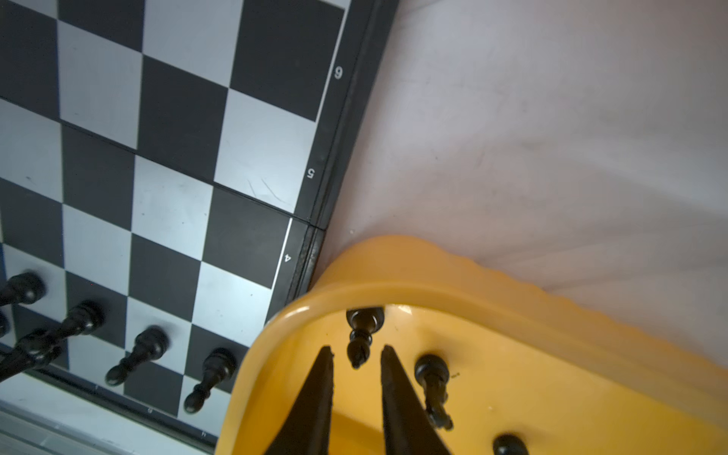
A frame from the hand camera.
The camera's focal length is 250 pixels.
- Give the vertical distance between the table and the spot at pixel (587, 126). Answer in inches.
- It's 0 inches up.
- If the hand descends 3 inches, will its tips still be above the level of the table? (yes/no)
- No.
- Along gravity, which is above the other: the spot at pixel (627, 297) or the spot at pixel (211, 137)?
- It's the spot at pixel (211, 137).
